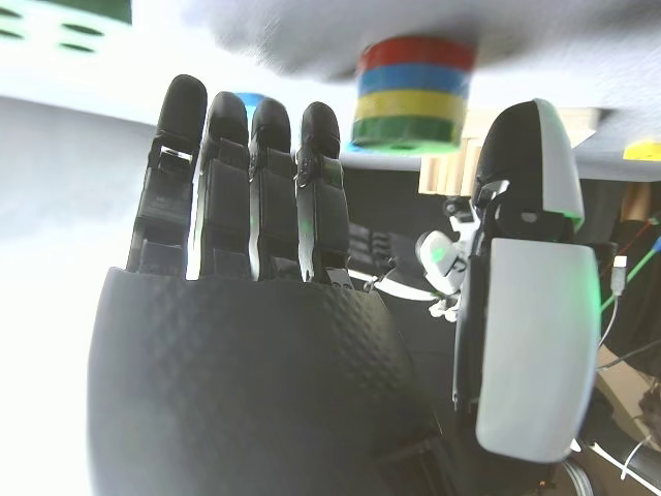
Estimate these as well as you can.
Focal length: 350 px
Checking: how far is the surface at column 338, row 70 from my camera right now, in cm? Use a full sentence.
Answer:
In camera coordinates, the surface at column 338, row 70 has a depth of 15.9 cm.
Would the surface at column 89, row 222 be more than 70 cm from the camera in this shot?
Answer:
no
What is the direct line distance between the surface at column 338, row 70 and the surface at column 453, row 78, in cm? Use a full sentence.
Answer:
The actual distance between the surface at column 338, row 70 and the surface at column 453, row 78 is close to 6.1 cm.
